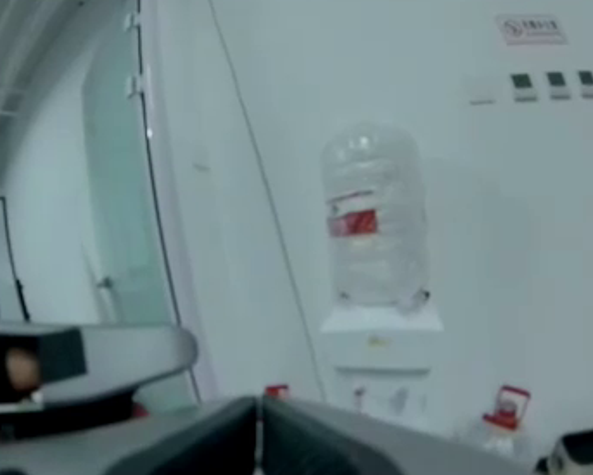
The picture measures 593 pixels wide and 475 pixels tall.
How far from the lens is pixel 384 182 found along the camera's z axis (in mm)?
588

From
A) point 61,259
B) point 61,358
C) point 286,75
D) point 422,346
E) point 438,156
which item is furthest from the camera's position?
point 61,259

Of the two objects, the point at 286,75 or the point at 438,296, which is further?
the point at 286,75

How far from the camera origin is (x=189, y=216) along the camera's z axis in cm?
86.1

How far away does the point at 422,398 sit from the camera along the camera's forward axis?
0.567 metres

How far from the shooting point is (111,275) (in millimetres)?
1158

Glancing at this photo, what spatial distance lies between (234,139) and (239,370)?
0.924 metres

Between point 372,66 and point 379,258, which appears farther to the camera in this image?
point 372,66

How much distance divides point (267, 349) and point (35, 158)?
2651 millimetres

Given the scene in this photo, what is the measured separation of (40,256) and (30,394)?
8.972 feet

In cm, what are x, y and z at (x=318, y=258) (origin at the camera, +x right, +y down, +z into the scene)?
(7.7, 7.0, 88.9)

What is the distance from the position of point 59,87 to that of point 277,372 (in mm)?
2599

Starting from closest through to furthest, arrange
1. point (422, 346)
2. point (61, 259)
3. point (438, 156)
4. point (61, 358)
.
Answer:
point (61, 358), point (422, 346), point (438, 156), point (61, 259)

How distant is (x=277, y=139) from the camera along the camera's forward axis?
91.4 centimetres

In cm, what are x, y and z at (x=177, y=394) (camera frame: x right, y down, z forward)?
(-45.2, 60.8, 82.5)

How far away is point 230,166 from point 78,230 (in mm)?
1269

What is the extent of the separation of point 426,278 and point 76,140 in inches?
80.89

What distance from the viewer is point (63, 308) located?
1.575 m

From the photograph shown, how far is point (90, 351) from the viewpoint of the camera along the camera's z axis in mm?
73

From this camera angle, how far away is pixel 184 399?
2.628 feet

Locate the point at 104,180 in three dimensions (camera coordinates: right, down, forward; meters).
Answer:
(-0.918, -0.306, 1.062)

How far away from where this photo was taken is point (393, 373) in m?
0.596

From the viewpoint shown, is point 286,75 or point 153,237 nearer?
point 153,237
